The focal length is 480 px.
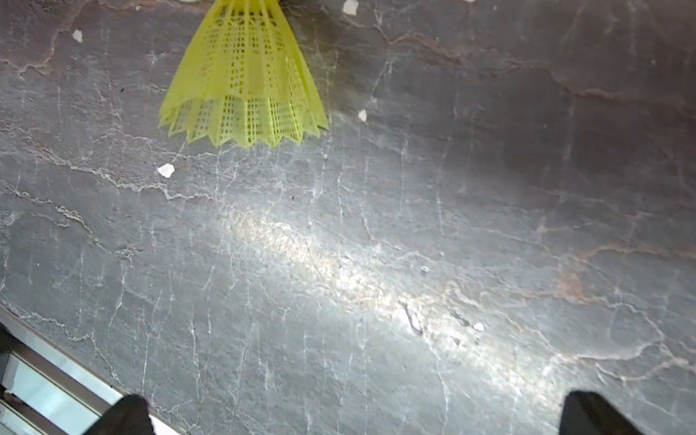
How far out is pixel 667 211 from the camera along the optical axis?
7.03 inches

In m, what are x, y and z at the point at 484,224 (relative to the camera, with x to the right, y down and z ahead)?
(0.056, 0.002, 0.198)

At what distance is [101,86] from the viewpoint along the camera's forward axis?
238 millimetres

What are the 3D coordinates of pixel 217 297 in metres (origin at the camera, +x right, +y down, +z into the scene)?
(-0.063, 0.035, 0.240)

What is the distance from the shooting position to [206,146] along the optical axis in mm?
227

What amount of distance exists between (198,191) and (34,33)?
0.396 ft

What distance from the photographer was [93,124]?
0.243 m

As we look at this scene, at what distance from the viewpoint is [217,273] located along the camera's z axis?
0.238m

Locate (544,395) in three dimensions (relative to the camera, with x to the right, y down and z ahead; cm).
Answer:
(8.0, 6.6, 20.5)

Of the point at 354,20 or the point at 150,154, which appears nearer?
the point at 354,20

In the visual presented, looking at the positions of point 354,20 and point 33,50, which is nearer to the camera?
point 354,20

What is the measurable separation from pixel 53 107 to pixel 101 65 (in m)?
0.037

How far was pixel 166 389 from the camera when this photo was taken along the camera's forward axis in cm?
25.8

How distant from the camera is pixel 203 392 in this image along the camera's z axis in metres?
0.251

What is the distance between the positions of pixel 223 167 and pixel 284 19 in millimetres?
74

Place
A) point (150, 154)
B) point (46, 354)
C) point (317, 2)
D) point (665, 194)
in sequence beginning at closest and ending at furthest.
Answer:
point (665, 194)
point (317, 2)
point (150, 154)
point (46, 354)

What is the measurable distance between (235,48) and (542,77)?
117 mm

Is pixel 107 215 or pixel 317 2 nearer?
pixel 317 2

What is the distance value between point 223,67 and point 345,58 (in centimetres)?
6.1

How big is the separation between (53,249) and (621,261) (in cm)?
27.4

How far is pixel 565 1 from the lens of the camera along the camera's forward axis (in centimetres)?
17.4

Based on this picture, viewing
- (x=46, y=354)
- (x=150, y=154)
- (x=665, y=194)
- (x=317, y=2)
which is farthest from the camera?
(x=46, y=354)

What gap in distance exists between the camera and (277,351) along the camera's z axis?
9.28 inches
